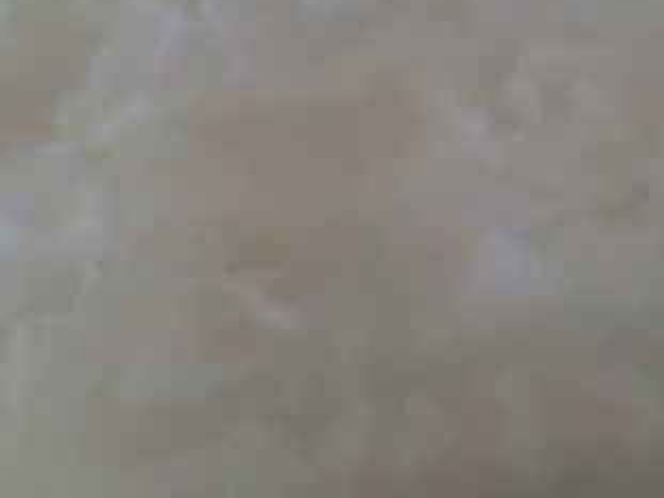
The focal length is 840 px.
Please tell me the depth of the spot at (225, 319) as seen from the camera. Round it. about 0.18 m
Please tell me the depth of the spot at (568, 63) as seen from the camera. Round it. about 0.20 m
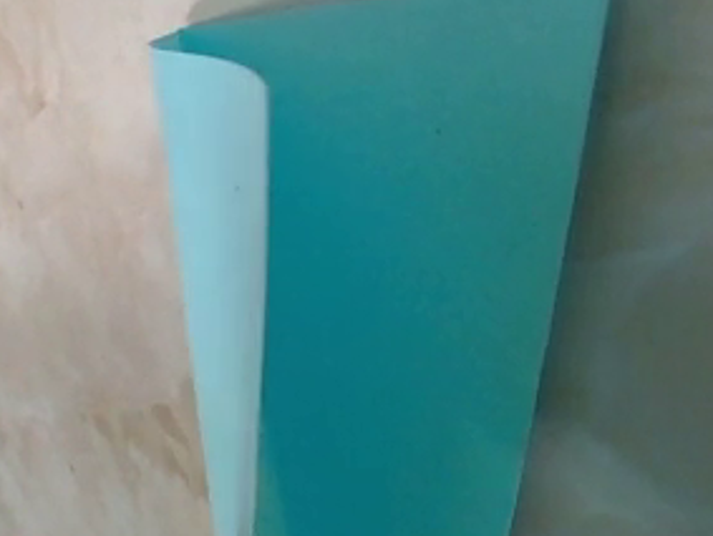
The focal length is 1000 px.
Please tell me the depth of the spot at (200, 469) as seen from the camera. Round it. about 0.19 m
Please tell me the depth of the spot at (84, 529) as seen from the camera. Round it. about 0.26 m
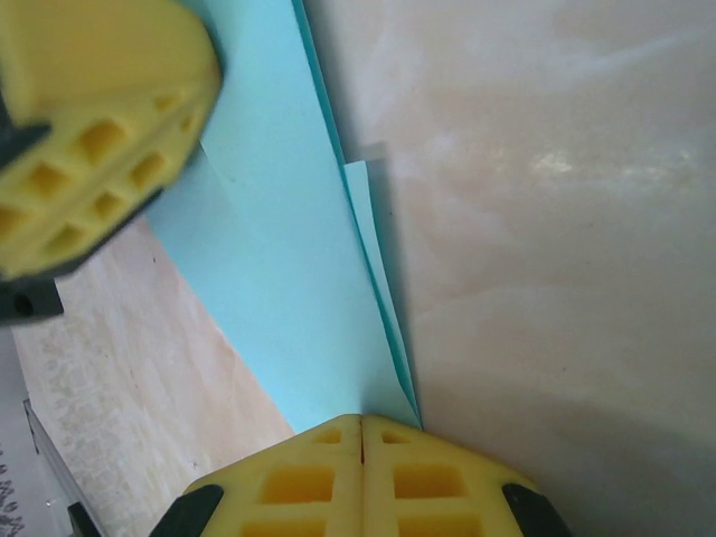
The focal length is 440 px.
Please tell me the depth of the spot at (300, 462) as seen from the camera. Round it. about 0.07 m
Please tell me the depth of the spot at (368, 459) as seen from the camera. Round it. about 0.07 m
